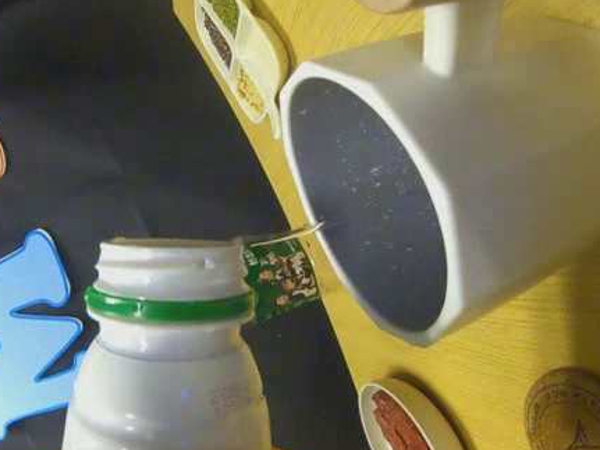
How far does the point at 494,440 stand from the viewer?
305 millimetres

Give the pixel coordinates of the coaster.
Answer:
(583, 435)

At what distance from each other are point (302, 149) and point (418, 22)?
0.13m

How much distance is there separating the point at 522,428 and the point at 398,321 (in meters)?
0.22

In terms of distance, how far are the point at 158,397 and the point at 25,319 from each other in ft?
2.34

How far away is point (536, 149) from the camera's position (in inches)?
3.74

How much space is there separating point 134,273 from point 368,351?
19.28 inches

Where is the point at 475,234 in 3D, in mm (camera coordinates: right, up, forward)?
(37, -1, 90)

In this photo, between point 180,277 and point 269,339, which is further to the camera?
point 269,339

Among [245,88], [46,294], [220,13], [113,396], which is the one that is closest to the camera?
[113,396]

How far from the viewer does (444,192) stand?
0.09 metres

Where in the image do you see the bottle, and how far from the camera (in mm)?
(166, 447), 84 mm

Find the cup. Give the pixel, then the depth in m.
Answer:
(472, 170), 0.088 m

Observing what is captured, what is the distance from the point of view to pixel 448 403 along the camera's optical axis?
1.207 ft

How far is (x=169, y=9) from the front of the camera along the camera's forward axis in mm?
802

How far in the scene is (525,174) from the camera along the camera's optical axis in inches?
3.68

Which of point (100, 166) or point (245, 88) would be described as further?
point (100, 166)

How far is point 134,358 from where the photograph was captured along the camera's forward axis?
9.0 cm

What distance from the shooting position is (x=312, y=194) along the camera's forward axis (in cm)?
16.0

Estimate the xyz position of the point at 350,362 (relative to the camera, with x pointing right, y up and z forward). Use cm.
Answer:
(7.9, -21.8, 62.0)
